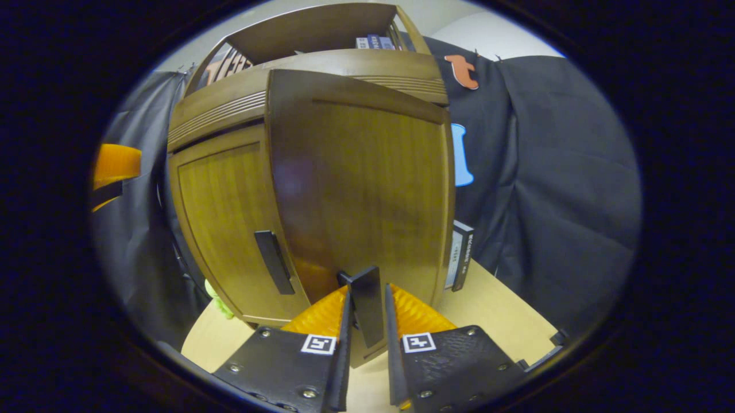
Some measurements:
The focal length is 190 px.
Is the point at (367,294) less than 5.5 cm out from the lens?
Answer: No
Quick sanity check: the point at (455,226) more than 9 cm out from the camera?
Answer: Yes
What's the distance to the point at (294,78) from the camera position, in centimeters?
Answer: 7.6
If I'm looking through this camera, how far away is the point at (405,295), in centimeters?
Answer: 11.1
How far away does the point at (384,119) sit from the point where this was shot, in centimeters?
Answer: 12.0
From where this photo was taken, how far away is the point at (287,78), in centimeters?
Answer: 7.4
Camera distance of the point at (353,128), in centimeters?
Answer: 11.2
